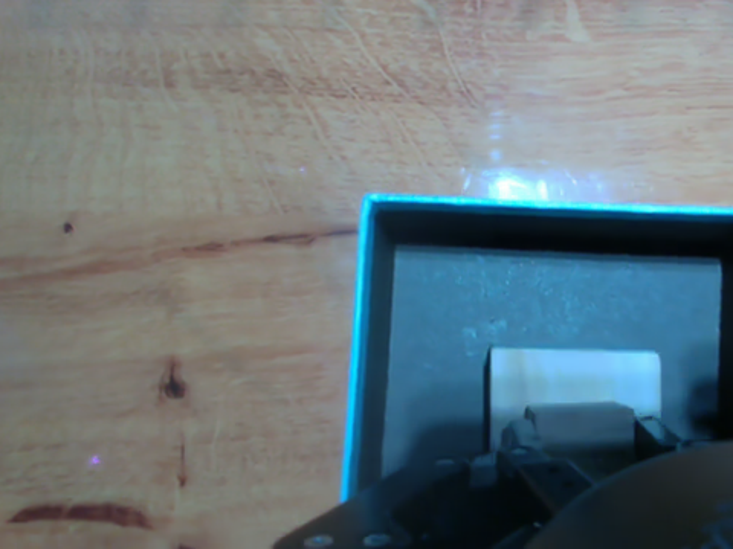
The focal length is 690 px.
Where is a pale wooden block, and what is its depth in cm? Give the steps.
Pixel: (539, 375)
Endpoints: (490, 398), (660, 398)
Size in the image = 660 − 490 = 170 px
True size ≈ 5.7 cm
Distance = focal length × true size ÷ size in the image = 690 × 5.7 ÷ 170 = 23.1 cm
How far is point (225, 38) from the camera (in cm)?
31.4
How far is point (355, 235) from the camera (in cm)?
30.6
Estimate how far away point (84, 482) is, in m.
0.301
